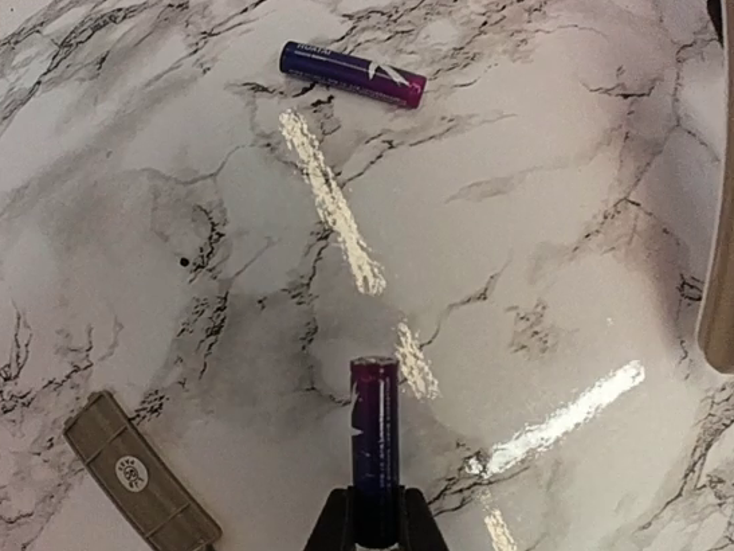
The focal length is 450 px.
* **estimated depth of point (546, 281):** 122 mm
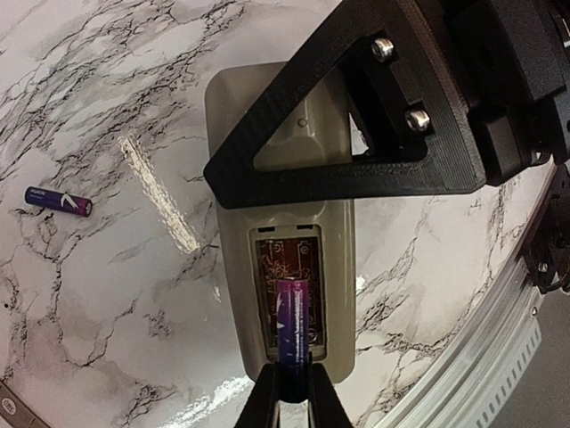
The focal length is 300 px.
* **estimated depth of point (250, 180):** 88 mm
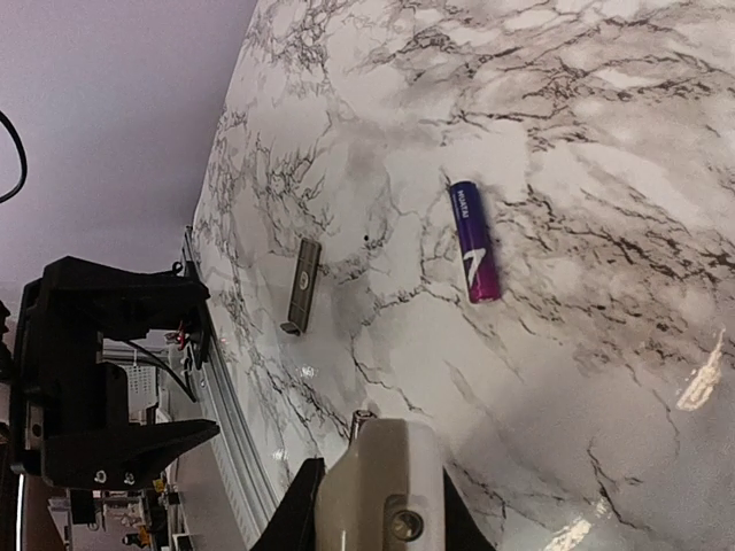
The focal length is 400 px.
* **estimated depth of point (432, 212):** 159 mm
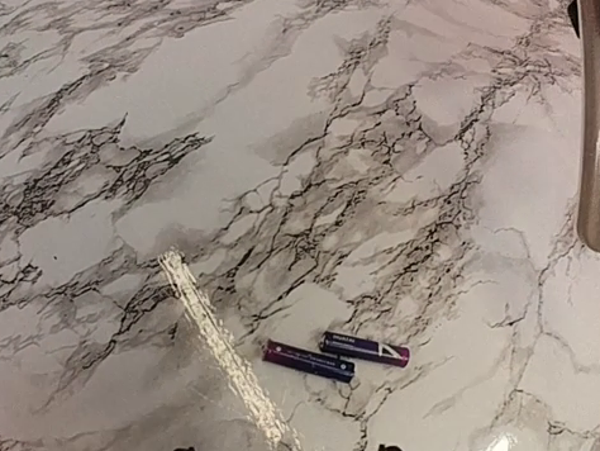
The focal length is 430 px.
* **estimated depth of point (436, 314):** 216 mm
